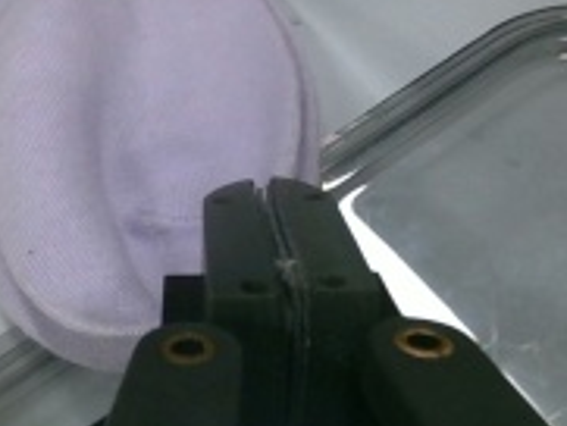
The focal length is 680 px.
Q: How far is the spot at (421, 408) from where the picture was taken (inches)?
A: roughly 2.4 in
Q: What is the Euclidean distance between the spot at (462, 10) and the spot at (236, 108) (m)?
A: roughly 0.059 m
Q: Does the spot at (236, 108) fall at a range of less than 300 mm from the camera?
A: yep
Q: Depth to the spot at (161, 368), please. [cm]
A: roughly 6.4 cm
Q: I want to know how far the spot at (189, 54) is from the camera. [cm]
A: roughly 16.6 cm
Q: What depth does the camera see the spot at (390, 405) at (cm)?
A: roughly 6.4 cm
